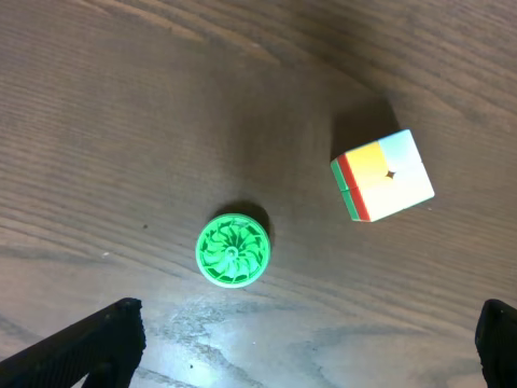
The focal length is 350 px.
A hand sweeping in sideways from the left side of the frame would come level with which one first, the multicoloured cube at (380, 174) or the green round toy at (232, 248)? The green round toy
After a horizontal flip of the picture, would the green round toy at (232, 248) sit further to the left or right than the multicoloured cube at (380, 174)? Right
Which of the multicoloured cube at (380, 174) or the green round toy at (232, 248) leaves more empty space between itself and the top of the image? The green round toy
